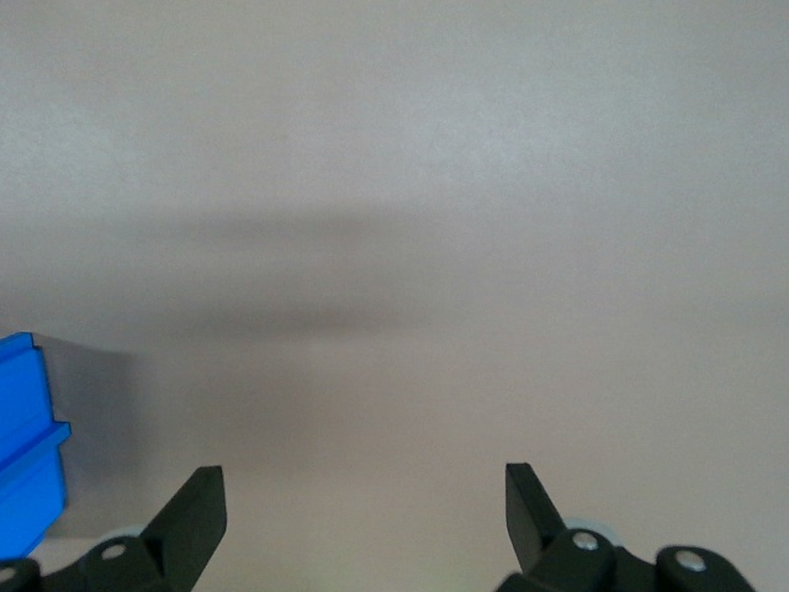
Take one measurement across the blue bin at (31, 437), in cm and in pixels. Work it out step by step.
True size ~ 23.6 cm
Edge pixels: (35, 347), (35, 546)
Size in the image = 546 - 347 = 199 px
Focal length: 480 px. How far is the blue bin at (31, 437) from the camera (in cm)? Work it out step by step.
Distance from the camera = focal length * true size / size in the image = 480 * 23.6 / 199 = 56.9 cm
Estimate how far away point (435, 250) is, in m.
0.52
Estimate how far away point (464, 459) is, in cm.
58.5
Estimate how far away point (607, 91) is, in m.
0.48
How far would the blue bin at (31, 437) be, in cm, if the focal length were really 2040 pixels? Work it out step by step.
Distance from the camera = focal length * true size / size in the image = 2040 * 23.6 / 199 = 241.9 cm
